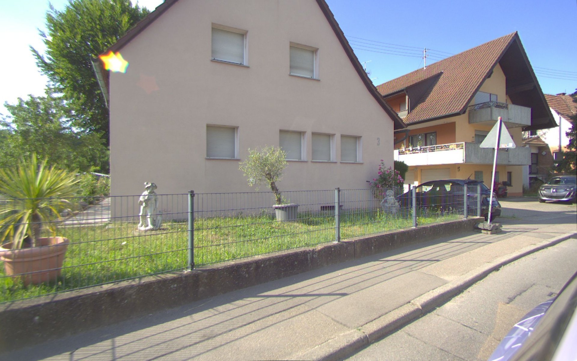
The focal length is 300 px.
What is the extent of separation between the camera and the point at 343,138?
11171mm

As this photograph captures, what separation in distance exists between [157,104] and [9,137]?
7.03 meters

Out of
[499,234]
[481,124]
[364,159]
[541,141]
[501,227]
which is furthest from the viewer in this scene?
[541,141]

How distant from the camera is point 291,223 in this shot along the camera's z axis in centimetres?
717

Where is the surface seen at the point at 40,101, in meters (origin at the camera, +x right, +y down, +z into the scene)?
(-9.01, -2.67, 10.99)

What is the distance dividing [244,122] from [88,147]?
697 centimetres

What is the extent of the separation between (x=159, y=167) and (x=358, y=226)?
546cm

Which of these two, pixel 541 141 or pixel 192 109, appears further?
pixel 541 141

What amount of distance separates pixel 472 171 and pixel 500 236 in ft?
50.6

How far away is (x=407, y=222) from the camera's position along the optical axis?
7817mm

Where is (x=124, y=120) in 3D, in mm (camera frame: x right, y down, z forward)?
(-4135, -1416, 7714)

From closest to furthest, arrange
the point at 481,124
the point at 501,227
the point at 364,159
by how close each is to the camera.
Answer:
the point at 501,227, the point at 364,159, the point at 481,124

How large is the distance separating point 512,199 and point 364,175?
46.3 ft

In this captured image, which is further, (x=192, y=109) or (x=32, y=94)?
(x=32, y=94)

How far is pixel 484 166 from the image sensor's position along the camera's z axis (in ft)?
69.2

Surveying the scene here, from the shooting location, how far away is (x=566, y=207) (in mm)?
14857

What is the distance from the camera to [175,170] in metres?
8.28

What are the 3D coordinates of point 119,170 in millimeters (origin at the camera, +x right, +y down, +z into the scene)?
(-4254, -163, 7666)

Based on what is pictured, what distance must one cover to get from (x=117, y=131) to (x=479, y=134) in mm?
22991

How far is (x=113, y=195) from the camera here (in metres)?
7.61

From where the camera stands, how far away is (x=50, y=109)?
468 inches

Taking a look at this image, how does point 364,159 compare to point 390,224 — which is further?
point 364,159

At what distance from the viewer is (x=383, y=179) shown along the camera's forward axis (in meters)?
10.9
